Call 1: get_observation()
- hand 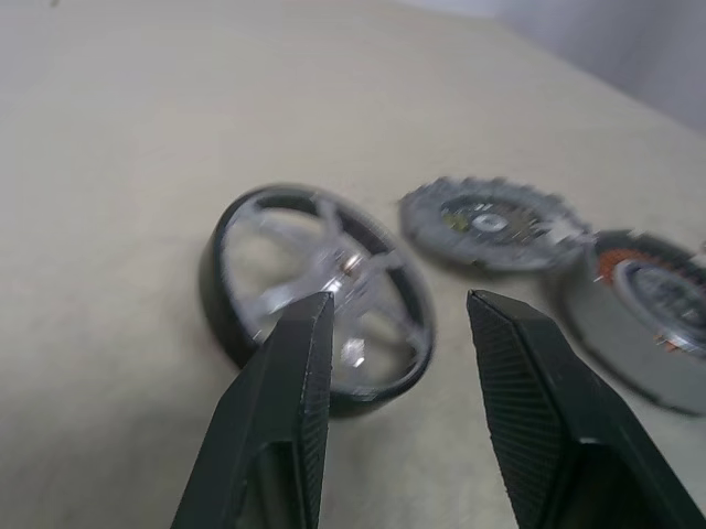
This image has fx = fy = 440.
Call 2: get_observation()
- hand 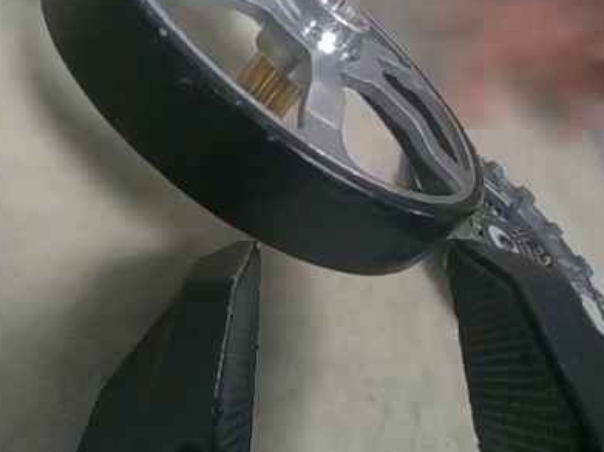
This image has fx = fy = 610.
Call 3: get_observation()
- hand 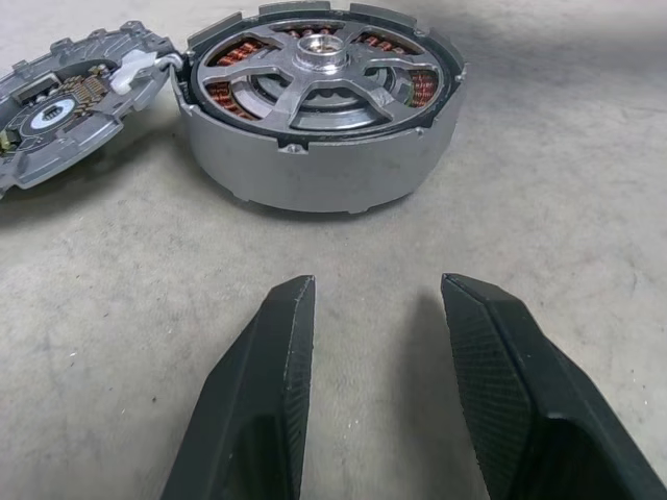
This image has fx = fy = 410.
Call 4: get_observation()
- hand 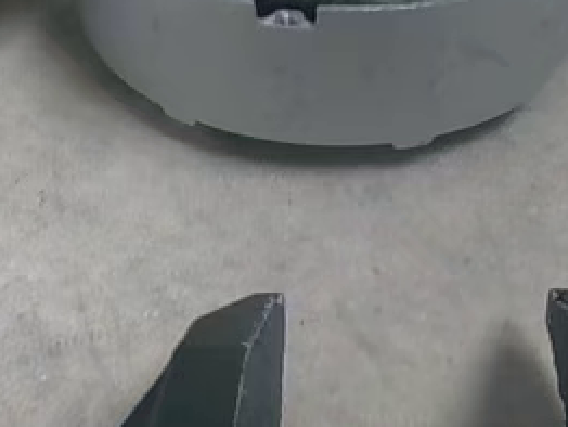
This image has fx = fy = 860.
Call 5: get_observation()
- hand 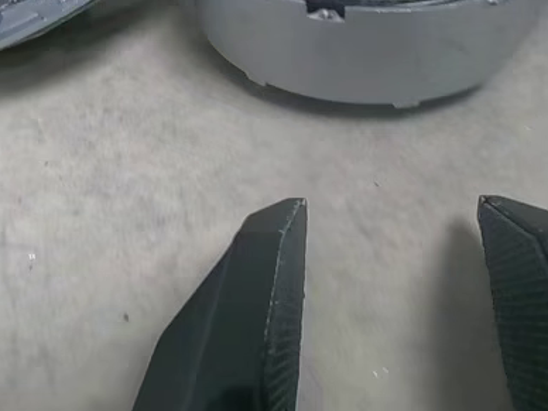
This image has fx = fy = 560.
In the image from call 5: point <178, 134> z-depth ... 5.0 inches
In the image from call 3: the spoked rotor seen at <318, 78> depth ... 4.9 inches
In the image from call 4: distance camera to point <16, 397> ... 4.2 inches
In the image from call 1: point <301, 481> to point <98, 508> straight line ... 2.8 inches
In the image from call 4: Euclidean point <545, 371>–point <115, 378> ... 2.1 inches
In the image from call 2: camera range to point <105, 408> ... 2.8 inches
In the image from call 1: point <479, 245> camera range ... 7.9 inches
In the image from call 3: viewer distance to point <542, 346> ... 2.9 inches
